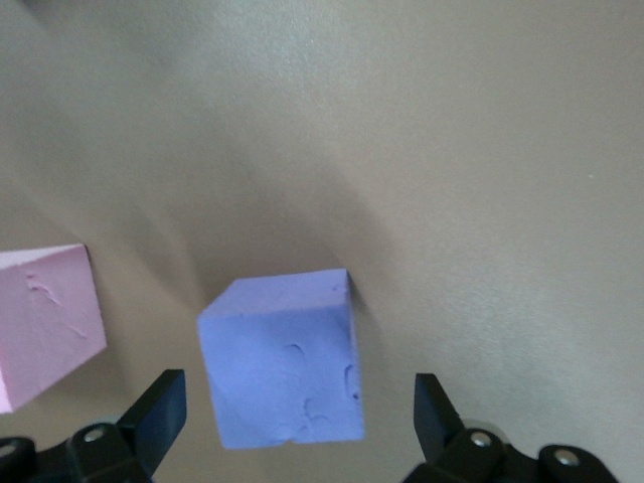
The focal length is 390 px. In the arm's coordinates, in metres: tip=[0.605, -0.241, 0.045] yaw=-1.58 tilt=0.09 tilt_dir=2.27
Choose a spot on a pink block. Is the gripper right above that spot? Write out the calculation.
Pink block: pixel (45, 322)
Going straight down, the gripper lands at: (300, 393)
Offset right in the image ≈ -0.122 m
Offset up in the image ≈ 0.026 m
Image right, in the arm's axes = (cos(yaw), sin(yaw)) = (cos(-1.58), sin(-1.58)) = (-0.009, -1.000)
Image up, in the arm's axes = (-sin(yaw), cos(yaw)) = (1.000, -0.009)
Move = offset right * image right + offset up * image up = -0.122 * (-0.009, -1.000) + 0.026 * (1.000, -0.009) = (0.027, 0.122) m
Target = tip + move = (0.605, -0.241) + (0.027, 0.122) = (0.632, -0.119) m
Distance to move = sqrt(0.027^2 + 0.122^2) = 0.125 m
Lined up (within 0.02 m)? 0.125 >= 0.02, so no
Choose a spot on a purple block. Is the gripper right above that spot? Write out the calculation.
Purple block: pixel (282, 373)
Going straight down, the gripper lands at: (300, 393)
Offset right in the image ≈ -0.006 m
Offset up in the image ≈ 0.013 m
Image right, in the arm's axes = (cos(yaw), sin(yaw)) = (cos(-1.58), sin(-1.58)) = (-0.009, -1.000)
Image up, in the arm's axes = (-sin(yaw), cos(yaw)) = (1.000, -0.009)
Move = offset right * image right + offset up * image up = -0.006 * (-0.009, -1.000) + 0.013 * (1.000, -0.009) = (0.013, 0.006) m
Target = tip + move = (0.605, -0.241) + (0.013, 0.006) = (0.618, -0.235) m
Distance to move = sqrt(0.013^2 + 0.006^2) = 0.014 m
Lined up (within 0.02 m)? 0.014 < 0.02, so yes
